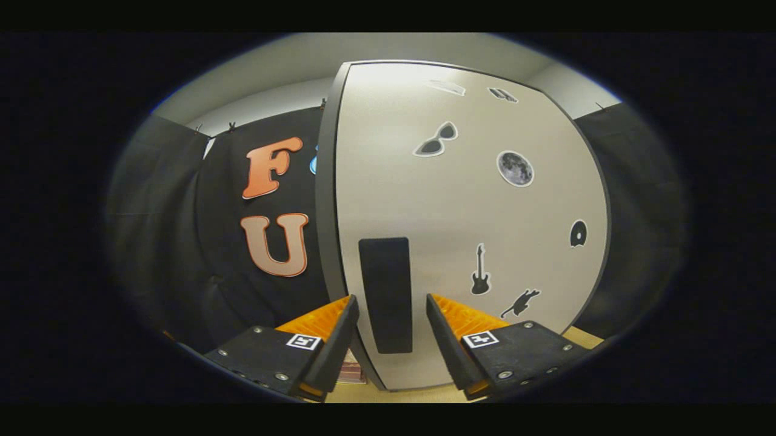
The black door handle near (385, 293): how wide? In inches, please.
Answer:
1.6 in
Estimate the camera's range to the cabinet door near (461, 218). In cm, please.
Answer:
14.9 cm
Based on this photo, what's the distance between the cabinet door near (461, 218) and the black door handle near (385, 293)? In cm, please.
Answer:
10.0 cm
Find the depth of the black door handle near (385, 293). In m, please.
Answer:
0.155 m
